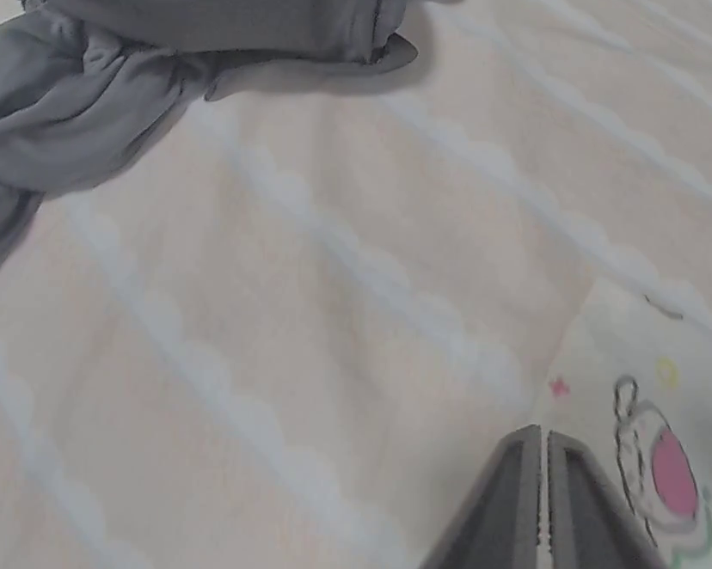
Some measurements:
**depth check: the point at (x=383, y=364) vs the point at (x=701, y=112), which is farther
Use a full sentence.**
For the point at (x=383, y=364) versus the point at (x=701, y=112), the deeper object is the point at (x=701, y=112).

**Of the point at (x=608, y=53) and the point at (x=178, y=43), which sits deeper in the scene? Use a full sentence.**
Out of the point at (x=608, y=53) and the point at (x=178, y=43), the one further from the camera is the point at (x=608, y=53).

**Tell me the distance from the viewpoint to the point at (x=493, y=199). Use a full sentence.**
The range from the camera to the point at (x=493, y=199) is 19.8 centimeters.

**How far from the camera would you say the point at (x=540, y=230) is? Use a full sentence.**
The point at (x=540, y=230) sits 19.0 centimeters from the camera.

**What distance separates the point at (x=353, y=465) from the camera? Use a full sentence.**
Measured from the camera, the point at (x=353, y=465) is 16.6 centimeters away.

**Could you work out the distance between the point at (x=701, y=112) and the point at (x=540, y=230)? Use a full sentence.**
The point at (x=701, y=112) and the point at (x=540, y=230) sit about 15.4 centimeters from each other.

